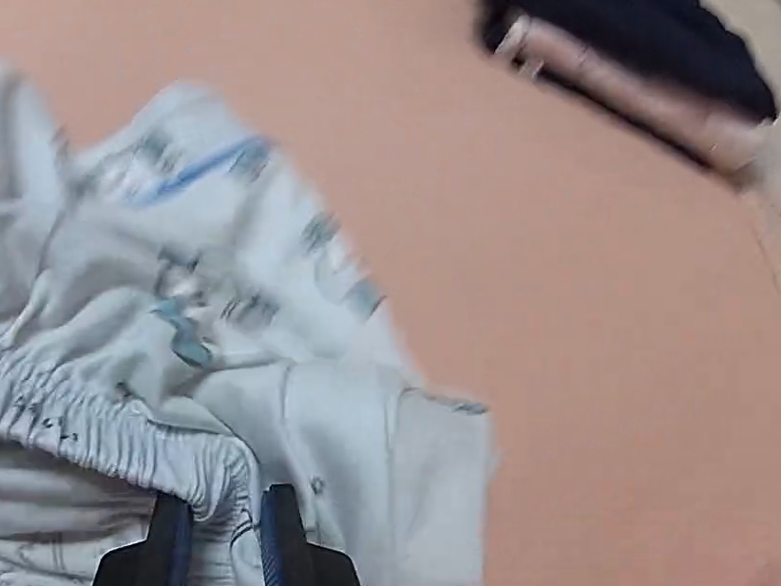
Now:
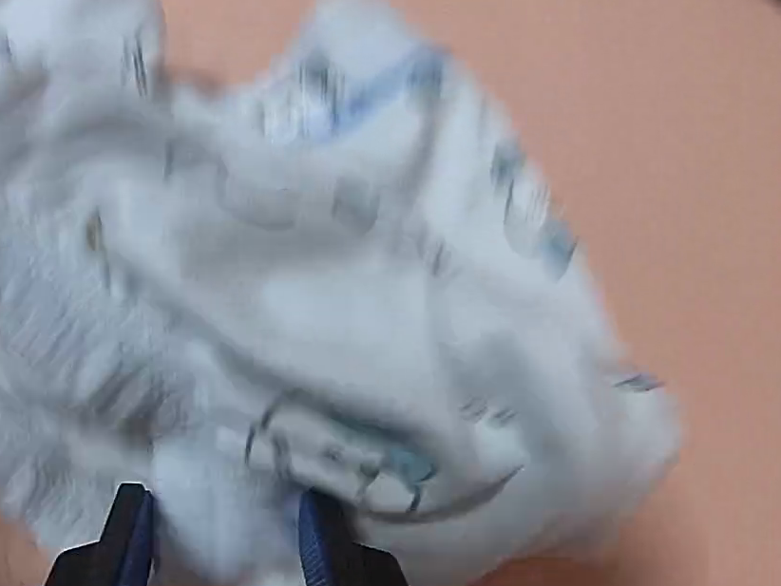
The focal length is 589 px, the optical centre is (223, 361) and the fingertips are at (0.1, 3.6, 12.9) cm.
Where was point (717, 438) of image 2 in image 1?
[529, 461]
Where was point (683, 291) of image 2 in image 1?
[485, 337]
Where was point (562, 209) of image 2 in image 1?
[370, 271]
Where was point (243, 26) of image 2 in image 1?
[95, 105]
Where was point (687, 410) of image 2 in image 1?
[492, 433]
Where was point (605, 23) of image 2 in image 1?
[427, 127]
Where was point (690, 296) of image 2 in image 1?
[492, 341]
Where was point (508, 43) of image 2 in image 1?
[334, 139]
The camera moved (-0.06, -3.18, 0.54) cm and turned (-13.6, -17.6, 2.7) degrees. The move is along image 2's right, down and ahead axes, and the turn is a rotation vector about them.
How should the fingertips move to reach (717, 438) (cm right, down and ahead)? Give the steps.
In image 1: (529, 461)
Lens distortion: too large to triangulate
Depth by eye ≈ 13.4 cm
Right of the camera ≈ 15.5 cm
Down from the camera ≈ 2.4 cm
From the fingertips = (right, down, depth) - fingertips = (15.5, 2.4, 13.4) - (0.1, 3.6, 12.9) = (15.4, -1.2, 0.5) cm
Between the fingers? no
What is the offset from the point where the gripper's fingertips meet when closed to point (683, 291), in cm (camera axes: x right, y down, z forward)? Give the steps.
In image 1: (485, 337)
Lens distortion: too large to triangulate
Depth by eye ≈ 14.8 cm
Right of the camera ≈ 15.1 cm
Down from the camera ≈ -2.3 cm
From the fingertips = (right, down, depth) - fingertips = (15.1, -2.3, 14.8) - (0.1, 3.6, 12.9) = (15.0, -5.9, 1.9) cm
Between the fingers? no
